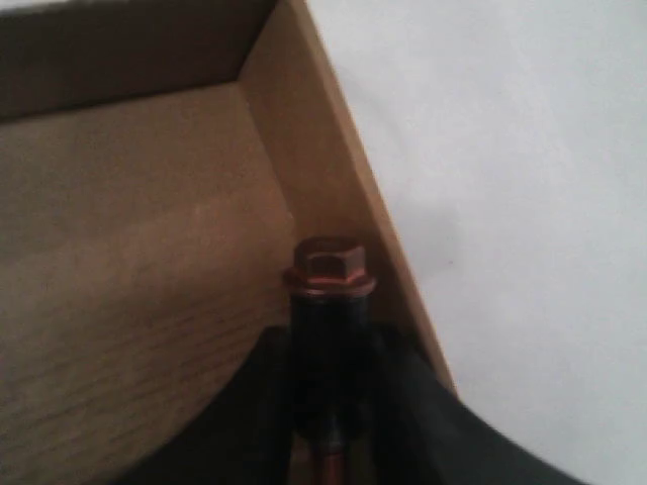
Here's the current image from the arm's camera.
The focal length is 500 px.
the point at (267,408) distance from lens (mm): 80
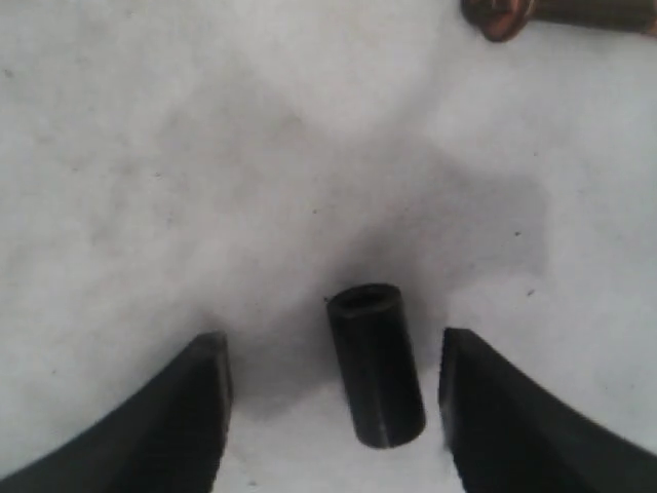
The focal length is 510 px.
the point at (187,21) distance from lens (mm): 109
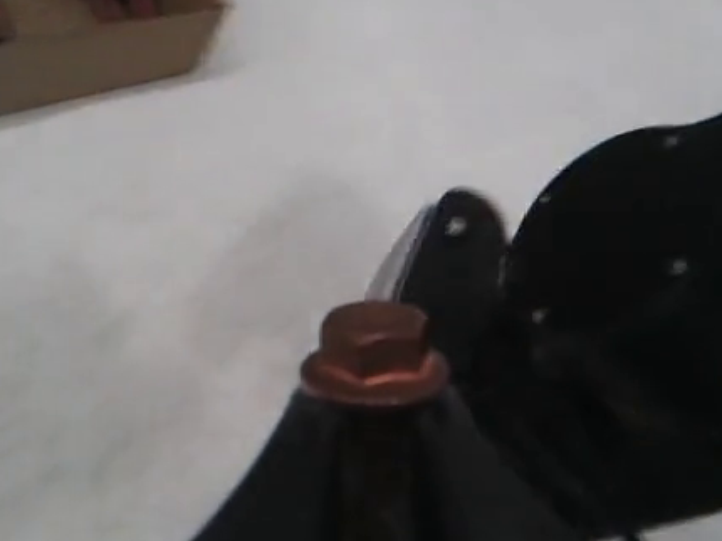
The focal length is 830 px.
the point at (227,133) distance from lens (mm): 502
